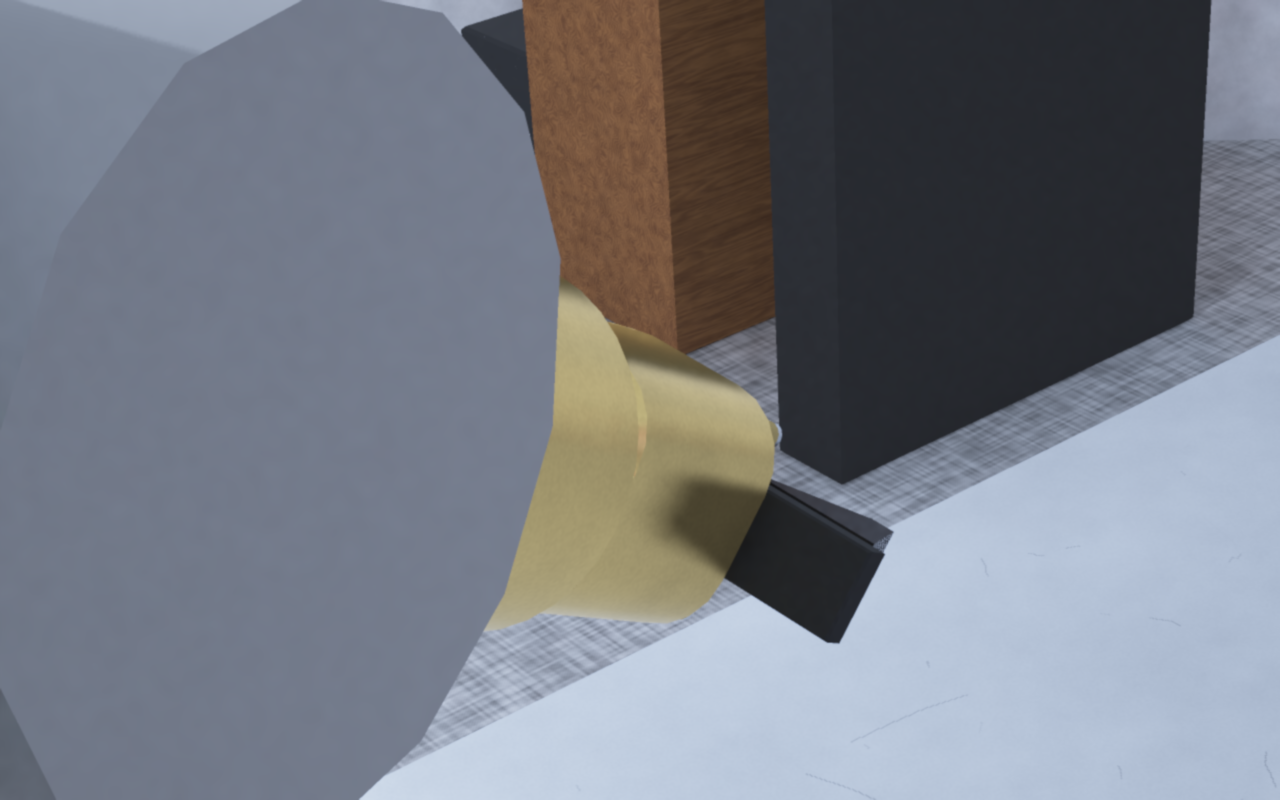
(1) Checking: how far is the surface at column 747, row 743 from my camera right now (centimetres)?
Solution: 64.2 centimetres
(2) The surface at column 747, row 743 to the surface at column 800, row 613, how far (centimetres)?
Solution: 21.6 centimetres
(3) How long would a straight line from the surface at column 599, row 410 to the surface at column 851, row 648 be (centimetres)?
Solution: 31.3 centimetres
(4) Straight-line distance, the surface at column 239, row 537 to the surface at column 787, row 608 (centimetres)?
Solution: 17.8 centimetres
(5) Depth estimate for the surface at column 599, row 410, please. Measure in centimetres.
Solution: 37.8 centimetres
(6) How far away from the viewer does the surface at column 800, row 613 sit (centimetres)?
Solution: 43.3 centimetres
